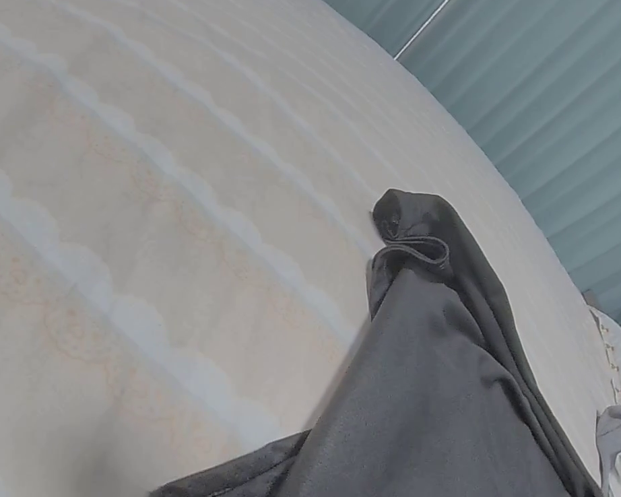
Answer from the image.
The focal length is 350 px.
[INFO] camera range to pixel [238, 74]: 28.4 cm
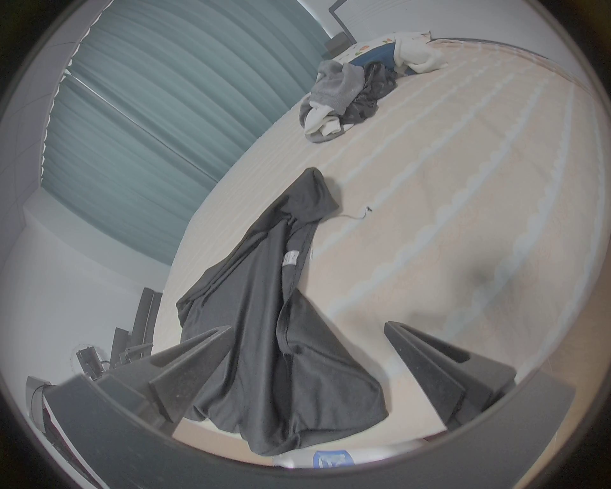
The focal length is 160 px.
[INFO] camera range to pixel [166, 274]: 202.3 cm
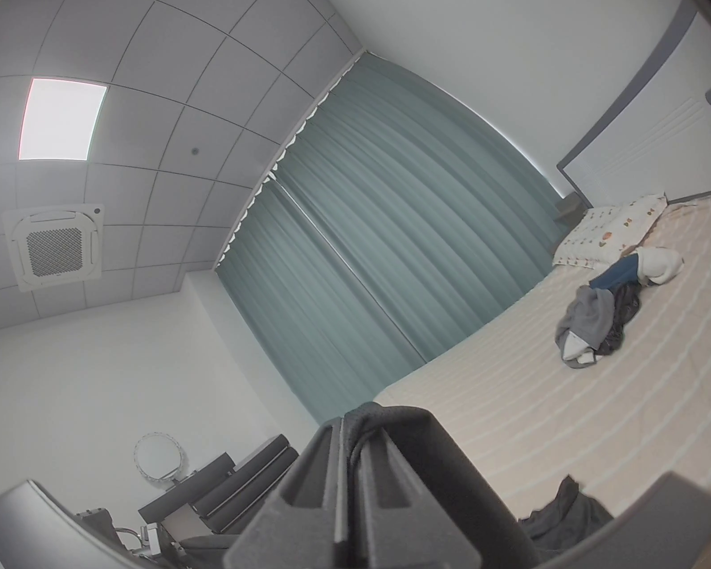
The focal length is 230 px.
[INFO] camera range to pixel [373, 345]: 214.4 cm
